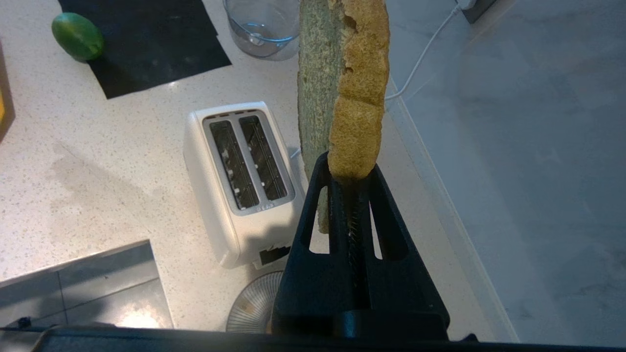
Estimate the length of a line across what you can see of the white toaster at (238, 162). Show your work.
Physical span ≈ 22.8 cm
Edges: (220, 106), (271, 262)
Span in pixels = √((271 − 220)² + (262 − 106)²) = 164 px
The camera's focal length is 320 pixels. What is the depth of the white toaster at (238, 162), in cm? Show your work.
Depth = focal length × physical span / span in pixels = 320 × 22.8 / 164 = 44.5 cm
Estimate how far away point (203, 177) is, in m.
0.428
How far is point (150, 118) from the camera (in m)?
0.571
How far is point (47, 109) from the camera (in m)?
0.511
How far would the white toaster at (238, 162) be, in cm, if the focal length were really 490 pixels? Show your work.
Depth = focal length × physical span / span in pixels = 490 × 22.8 / 164 = 68.1 cm
